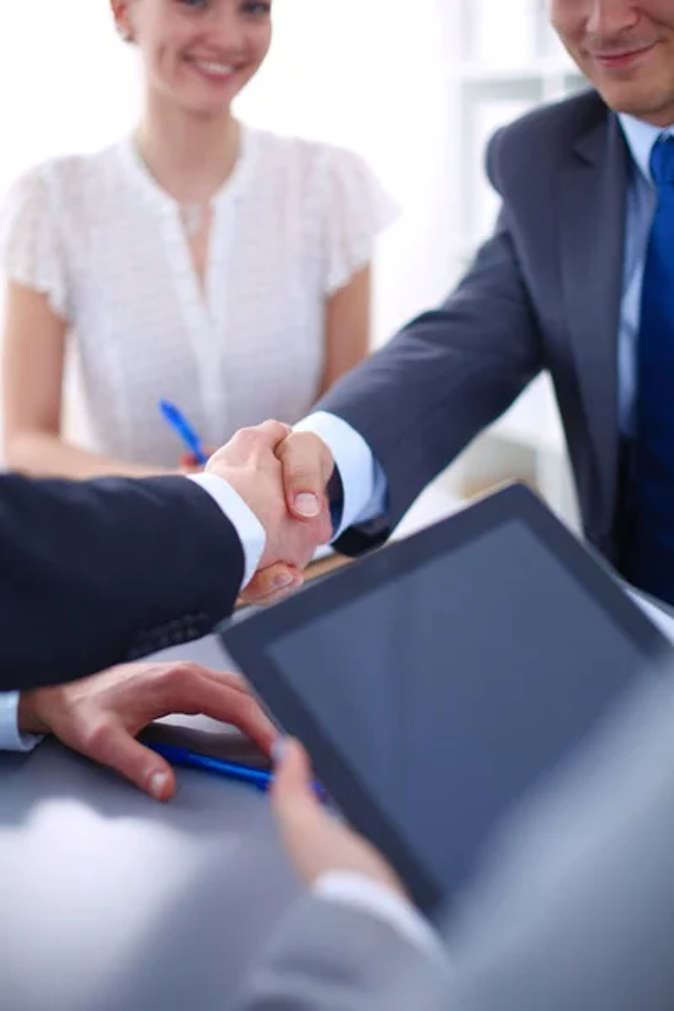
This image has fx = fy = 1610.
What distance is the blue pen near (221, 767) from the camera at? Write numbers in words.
four feet
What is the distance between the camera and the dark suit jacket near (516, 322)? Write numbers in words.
five feet
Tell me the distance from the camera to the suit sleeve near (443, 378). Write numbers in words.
five feet
